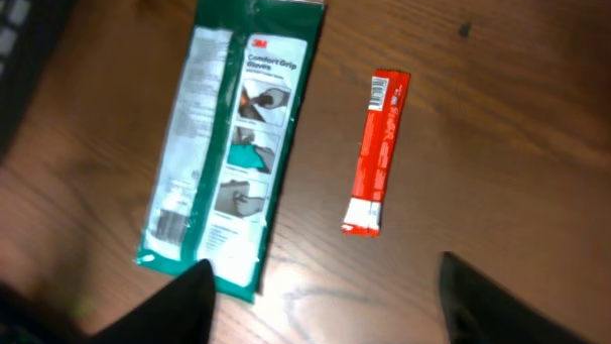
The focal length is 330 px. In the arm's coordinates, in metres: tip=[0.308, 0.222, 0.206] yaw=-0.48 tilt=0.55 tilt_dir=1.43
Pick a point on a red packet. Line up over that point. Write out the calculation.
Red packet: at (361, 222)
Where the gripper would land: (367, 221)
Gap right in the image ≈ -0.005 m
Gap up in the image ≈ -0.001 m
Image right, in the arm's axes = (cos(yaw), sin(yaw)) = (cos(-0.48), sin(-0.48)) = (0.887, -0.462)
Image up, in the arm's axes = (-sin(yaw), cos(yaw)) = (0.462, 0.887)
Move = gap right · image right + gap up · image up = -0.005 · (0.887, -0.462) + (-0.001) · (0.462, 0.887) = (-0.005, 0.001) m
Goal = tip + move = (0.308, 0.222) + (-0.005, 0.001) = (0.303, 0.223) m
Distance to move = √((-0.005)² + 0.001²) = 0.005 m
Lined up already (within 0.02 m)? 0.005 < 0.02, so yes
